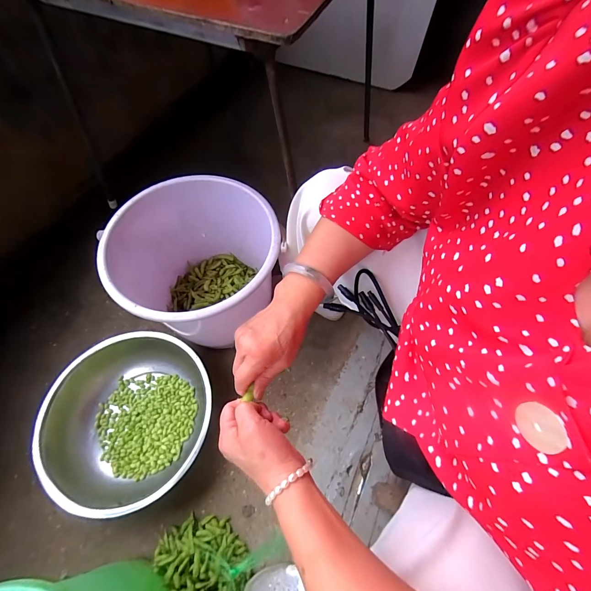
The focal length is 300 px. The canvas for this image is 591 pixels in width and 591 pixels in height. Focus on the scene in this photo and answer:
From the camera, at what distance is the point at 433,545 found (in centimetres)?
28.3

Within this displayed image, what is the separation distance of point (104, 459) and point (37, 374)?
1.115 feet

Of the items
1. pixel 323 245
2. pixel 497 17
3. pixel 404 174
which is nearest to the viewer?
pixel 497 17

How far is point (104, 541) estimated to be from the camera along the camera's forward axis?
2.038 feet

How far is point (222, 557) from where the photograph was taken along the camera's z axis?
58.6 cm

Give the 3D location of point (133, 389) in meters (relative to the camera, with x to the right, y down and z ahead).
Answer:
(-0.410, 0.239, 0.763)

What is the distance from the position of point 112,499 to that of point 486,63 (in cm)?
83.6

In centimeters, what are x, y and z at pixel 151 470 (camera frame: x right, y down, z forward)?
(-31.9, 38.7, 67.0)

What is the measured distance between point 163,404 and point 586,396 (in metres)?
0.781

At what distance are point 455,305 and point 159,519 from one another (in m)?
0.756

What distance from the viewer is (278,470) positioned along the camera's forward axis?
0.275 metres

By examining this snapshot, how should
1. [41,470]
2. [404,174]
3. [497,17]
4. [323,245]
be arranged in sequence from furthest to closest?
1. [41,470]
2. [323,245]
3. [404,174]
4. [497,17]

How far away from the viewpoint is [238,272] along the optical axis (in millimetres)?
843

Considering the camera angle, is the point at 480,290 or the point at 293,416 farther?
the point at 293,416

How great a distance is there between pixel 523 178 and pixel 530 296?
74 mm

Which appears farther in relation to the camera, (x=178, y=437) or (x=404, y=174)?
(x=178, y=437)

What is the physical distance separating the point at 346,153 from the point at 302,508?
113.0cm

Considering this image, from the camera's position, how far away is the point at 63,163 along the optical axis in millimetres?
912

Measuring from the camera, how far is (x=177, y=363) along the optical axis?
2.450 ft

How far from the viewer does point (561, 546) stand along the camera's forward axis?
0.498 ft

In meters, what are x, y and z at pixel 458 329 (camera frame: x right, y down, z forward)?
(0.117, 0.025, 0.217)

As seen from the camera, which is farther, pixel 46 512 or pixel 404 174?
pixel 46 512

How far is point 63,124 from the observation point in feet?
2.926
